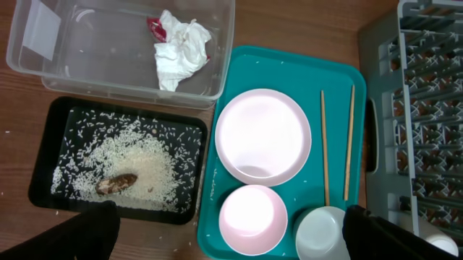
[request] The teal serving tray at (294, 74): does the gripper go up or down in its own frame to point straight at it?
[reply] The gripper should go down.
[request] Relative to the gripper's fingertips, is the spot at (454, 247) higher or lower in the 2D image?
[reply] In the 2D image, the spot at (454, 247) appears lower than the gripper's fingertips.
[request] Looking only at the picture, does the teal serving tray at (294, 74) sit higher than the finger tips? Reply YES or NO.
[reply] YES.
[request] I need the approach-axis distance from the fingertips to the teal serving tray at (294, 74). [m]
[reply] About 0.42 meters along the axis.
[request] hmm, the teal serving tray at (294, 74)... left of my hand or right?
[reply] For the teal serving tray at (294, 74), it's right.
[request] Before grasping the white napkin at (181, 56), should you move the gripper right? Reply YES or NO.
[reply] NO
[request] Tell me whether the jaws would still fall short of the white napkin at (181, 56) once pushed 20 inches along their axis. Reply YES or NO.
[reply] NO
